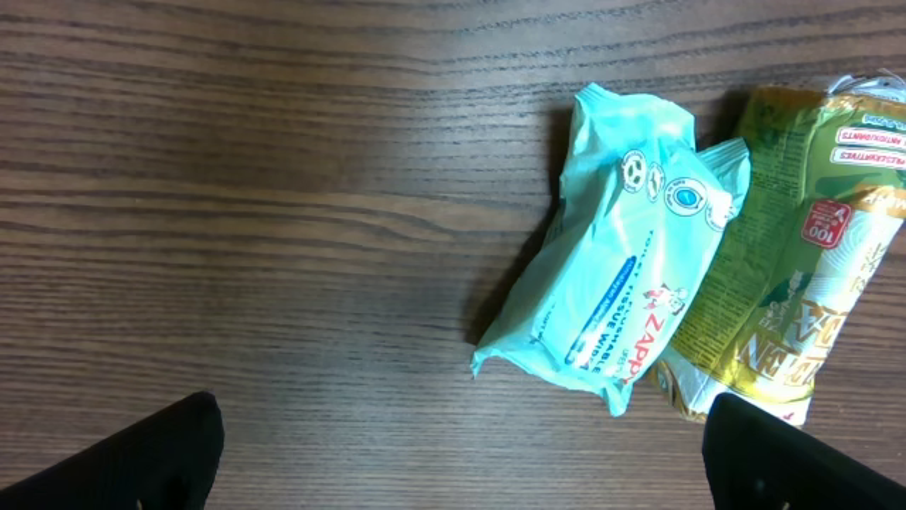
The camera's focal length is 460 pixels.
the teal packet located at (653,196) sideways correction - 0.070 metres right
forward fingertip travel left to the teal packet located at (653,196) - 0.082 metres
